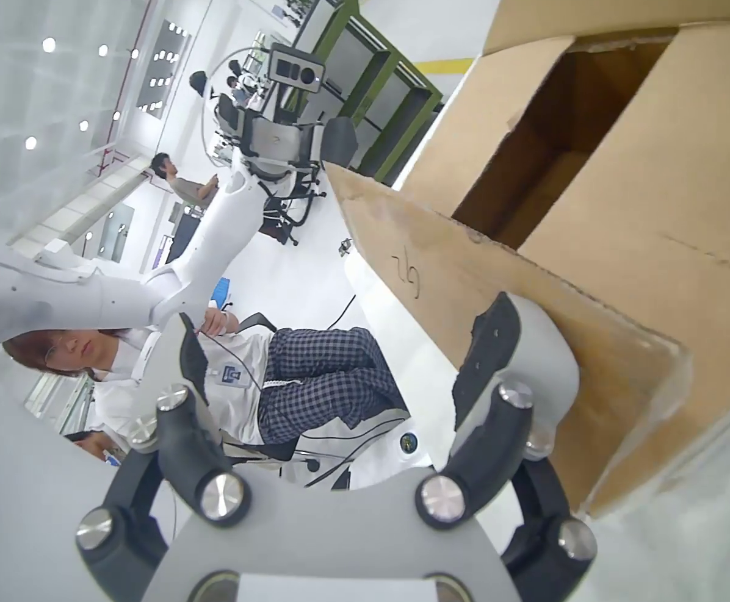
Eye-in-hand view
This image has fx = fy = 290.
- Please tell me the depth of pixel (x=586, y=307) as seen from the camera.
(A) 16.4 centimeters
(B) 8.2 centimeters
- B
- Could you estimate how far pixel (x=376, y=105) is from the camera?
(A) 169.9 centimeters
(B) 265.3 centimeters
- A
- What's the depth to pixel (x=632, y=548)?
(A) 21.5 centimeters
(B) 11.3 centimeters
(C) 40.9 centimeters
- A
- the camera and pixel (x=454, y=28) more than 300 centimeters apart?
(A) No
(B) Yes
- A
